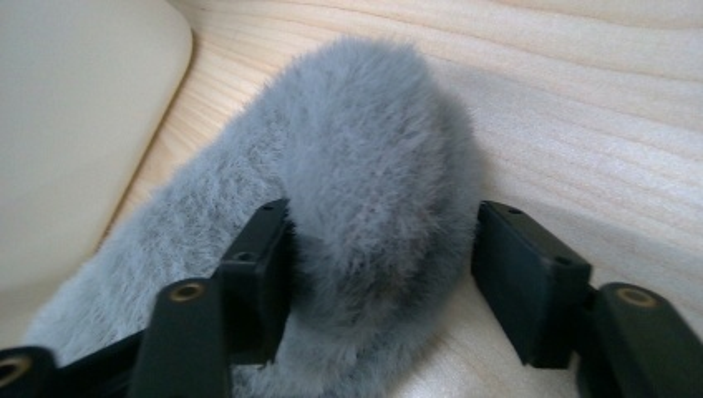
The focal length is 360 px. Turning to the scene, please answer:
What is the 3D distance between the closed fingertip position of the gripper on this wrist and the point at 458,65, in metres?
0.064

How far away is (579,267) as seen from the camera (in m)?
0.064

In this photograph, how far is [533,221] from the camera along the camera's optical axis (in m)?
0.080

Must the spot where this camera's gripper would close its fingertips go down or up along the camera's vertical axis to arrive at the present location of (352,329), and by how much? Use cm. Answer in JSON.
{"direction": "down", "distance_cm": 2.3}

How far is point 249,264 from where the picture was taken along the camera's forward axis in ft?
0.216

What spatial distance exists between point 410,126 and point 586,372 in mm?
61

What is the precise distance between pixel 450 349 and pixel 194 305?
0.077 m

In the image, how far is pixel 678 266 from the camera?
0.282ft

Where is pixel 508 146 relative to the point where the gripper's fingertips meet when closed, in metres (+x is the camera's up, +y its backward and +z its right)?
(0.023, -0.001, 0.040)

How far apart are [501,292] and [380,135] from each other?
4.5 cm

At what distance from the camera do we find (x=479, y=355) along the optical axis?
4.05 inches

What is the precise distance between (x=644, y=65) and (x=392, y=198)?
8.3cm

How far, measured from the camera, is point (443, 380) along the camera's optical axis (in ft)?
0.348

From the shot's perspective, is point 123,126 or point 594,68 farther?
point 123,126

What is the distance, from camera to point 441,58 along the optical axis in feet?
0.434

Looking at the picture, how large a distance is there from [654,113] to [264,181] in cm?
10.6

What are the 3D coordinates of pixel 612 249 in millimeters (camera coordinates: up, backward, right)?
(-13, -93, 68)

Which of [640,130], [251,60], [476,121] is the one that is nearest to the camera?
[640,130]

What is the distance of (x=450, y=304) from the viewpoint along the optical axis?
0.311 feet

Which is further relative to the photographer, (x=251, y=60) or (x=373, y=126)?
(x=251, y=60)

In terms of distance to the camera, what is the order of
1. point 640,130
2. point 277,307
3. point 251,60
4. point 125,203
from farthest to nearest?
point 125,203, point 251,60, point 640,130, point 277,307

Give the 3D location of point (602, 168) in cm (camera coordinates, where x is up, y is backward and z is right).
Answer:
(0.8, -9.9, 6.9)

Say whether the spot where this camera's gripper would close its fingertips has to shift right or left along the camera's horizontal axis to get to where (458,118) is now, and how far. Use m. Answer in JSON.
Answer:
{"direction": "right", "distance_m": 0.027}

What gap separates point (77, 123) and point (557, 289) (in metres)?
0.215

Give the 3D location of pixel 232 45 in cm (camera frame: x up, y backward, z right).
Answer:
(8.7, -20.3, -6.7)

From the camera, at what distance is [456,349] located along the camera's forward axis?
10.6cm

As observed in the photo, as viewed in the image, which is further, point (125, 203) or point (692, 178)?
point (125, 203)
